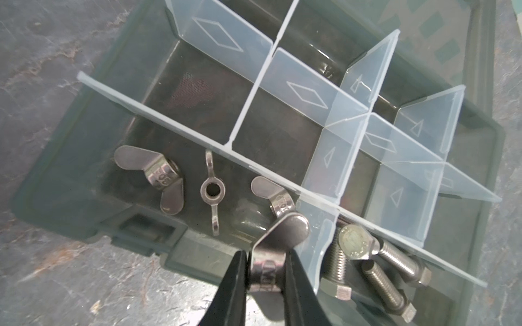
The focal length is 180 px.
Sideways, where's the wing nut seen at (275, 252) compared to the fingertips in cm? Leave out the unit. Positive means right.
+0.6

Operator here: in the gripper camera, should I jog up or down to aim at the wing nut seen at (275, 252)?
up

